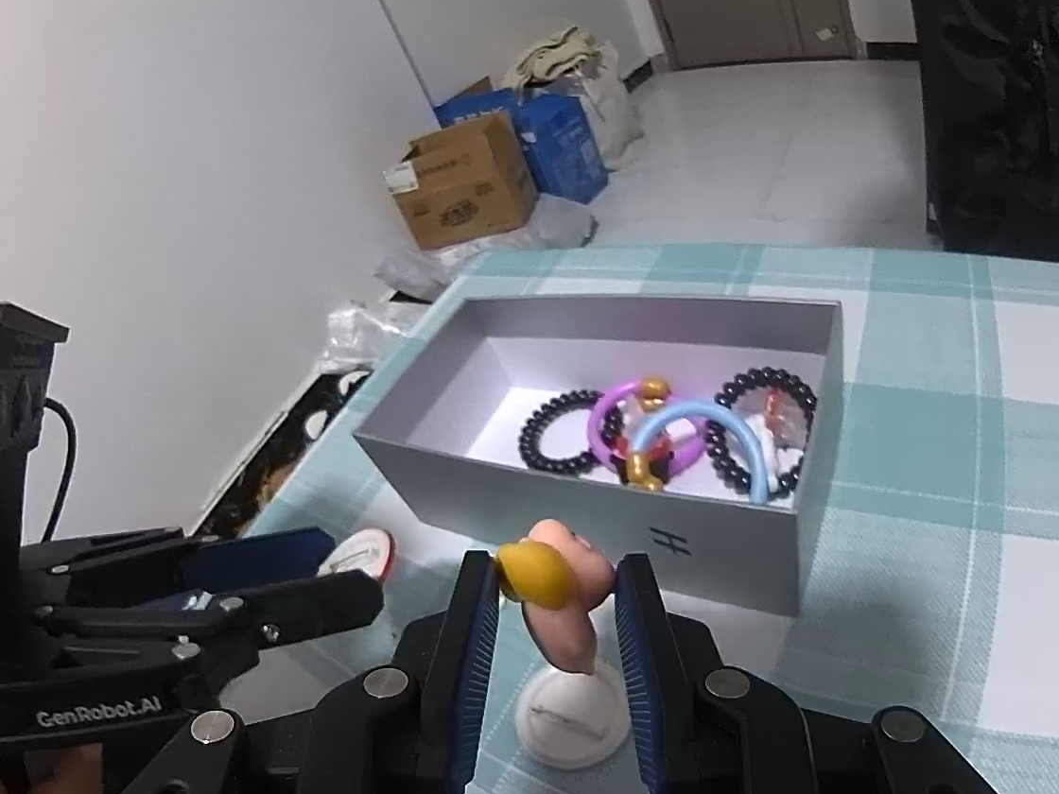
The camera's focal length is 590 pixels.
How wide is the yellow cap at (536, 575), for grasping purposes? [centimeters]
1.7 cm
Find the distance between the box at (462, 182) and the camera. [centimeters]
It's roughly 112.7 cm from the lens.
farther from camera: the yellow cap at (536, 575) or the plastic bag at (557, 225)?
the plastic bag
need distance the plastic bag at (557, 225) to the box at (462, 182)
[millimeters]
Roughly 227 mm in a straight line.
